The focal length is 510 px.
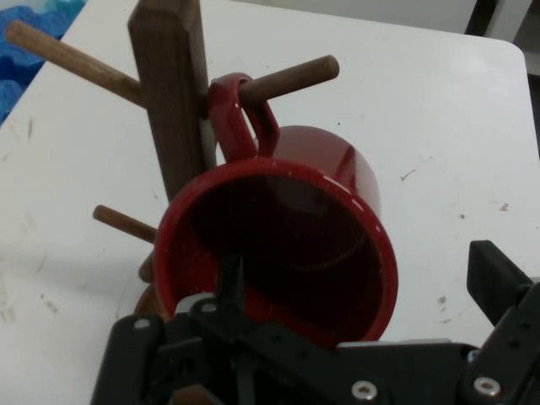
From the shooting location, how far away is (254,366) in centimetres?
11.3

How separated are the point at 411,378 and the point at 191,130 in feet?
0.483

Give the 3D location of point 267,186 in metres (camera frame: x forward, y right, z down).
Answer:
(0.271, -0.002, -0.008)

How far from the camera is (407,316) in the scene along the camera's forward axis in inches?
17.71

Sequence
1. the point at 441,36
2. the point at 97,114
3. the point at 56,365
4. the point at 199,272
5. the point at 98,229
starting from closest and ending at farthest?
the point at 199,272 → the point at 56,365 → the point at 98,229 → the point at 97,114 → the point at 441,36

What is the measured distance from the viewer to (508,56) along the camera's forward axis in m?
0.660

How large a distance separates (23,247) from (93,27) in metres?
0.333

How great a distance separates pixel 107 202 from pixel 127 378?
430 mm

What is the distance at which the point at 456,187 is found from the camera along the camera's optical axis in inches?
20.95

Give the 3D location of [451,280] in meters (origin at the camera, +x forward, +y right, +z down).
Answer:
(0.471, 0.166, 0.072)

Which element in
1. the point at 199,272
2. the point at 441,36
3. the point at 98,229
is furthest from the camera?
the point at 441,36

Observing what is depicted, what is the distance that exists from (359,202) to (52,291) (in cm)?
36.0

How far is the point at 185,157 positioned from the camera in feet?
0.758

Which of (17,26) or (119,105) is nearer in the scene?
(17,26)

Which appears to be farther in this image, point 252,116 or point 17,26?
point 252,116

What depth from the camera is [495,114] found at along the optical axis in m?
0.596

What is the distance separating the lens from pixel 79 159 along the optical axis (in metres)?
0.545

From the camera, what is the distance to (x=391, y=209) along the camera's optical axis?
1.686 ft

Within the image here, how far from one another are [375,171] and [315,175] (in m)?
0.367

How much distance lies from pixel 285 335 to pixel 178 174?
140 millimetres

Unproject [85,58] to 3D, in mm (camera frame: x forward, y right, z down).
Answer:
(212, -76, -59)

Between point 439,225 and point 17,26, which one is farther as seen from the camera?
point 439,225

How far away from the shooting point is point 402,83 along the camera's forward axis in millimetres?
623
